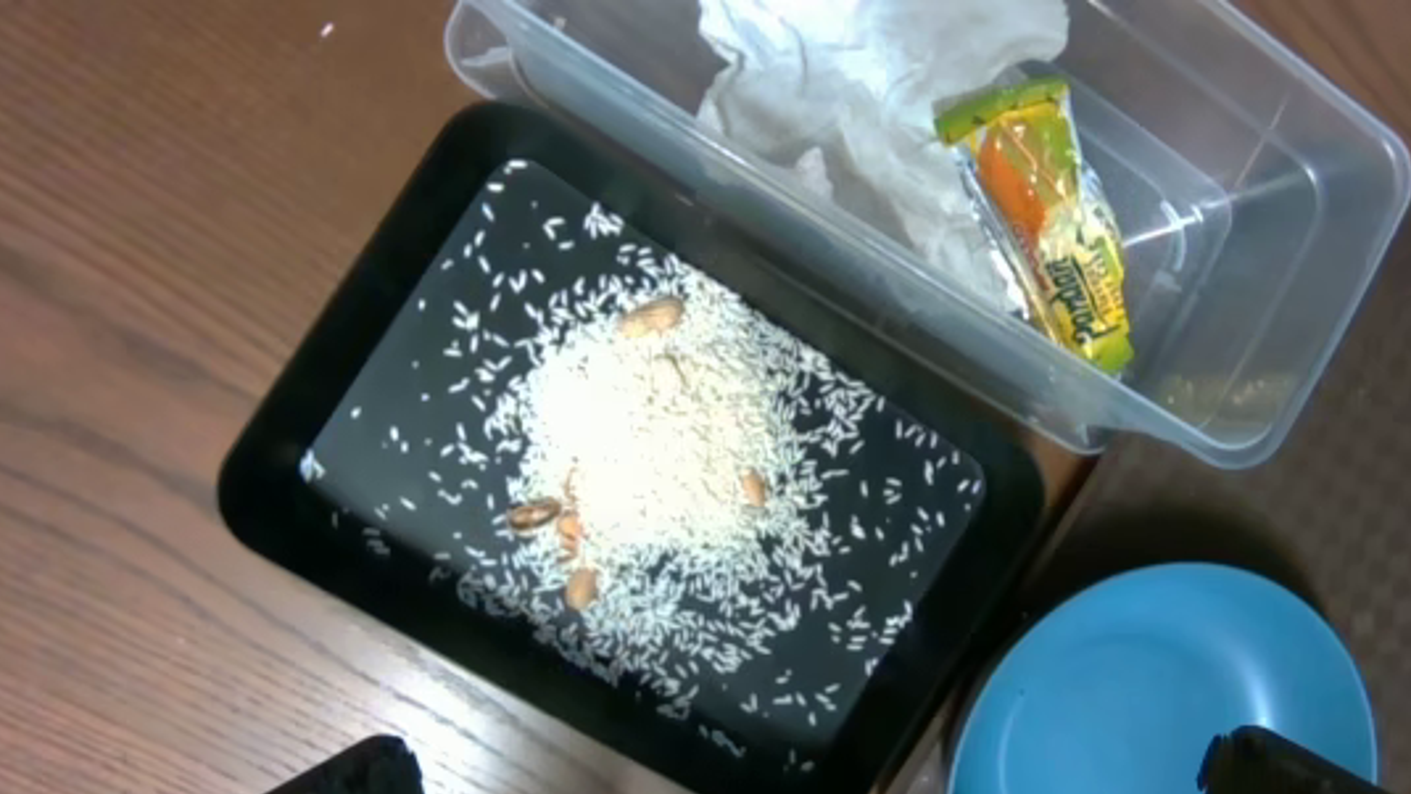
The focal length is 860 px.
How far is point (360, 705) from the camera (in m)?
0.348
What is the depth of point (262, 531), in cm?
33.1
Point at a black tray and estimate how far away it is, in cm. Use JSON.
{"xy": [307, 528], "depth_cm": 33.7}
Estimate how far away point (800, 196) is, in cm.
27.8
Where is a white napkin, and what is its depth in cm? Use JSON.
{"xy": [845, 67], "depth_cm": 33.3}
